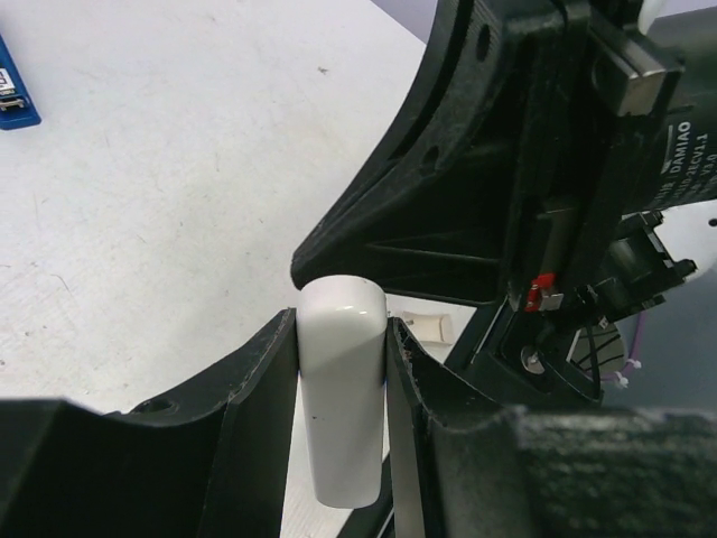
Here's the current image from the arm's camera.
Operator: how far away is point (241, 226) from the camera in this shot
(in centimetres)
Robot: 41.3
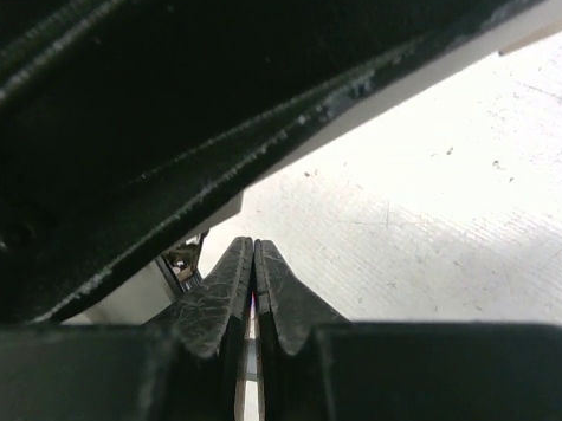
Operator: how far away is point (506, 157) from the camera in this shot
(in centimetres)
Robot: 23.6
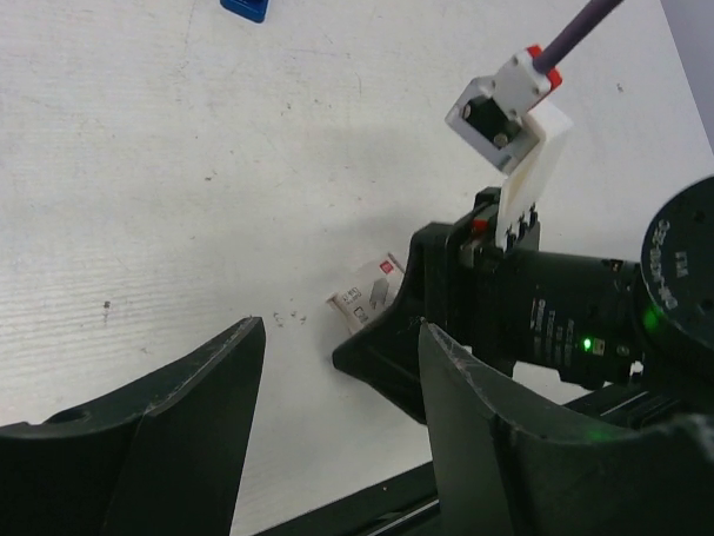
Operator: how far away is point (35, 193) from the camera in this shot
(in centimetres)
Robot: 24.6
